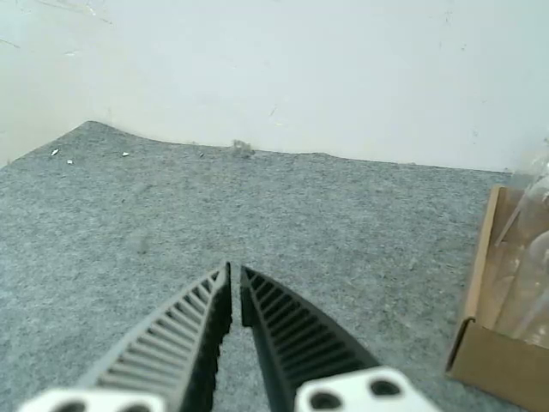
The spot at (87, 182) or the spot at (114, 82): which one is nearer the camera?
The spot at (87, 182).

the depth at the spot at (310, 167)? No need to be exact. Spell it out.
Fifty-two centimetres.

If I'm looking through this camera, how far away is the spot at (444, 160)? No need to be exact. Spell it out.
Fifty-three centimetres.

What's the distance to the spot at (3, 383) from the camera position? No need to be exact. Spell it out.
Twenty-eight centimetres.

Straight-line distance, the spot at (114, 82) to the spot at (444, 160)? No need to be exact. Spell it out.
Fifty-two centimetres.

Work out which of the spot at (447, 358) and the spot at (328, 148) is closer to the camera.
The spot at (447, 358).

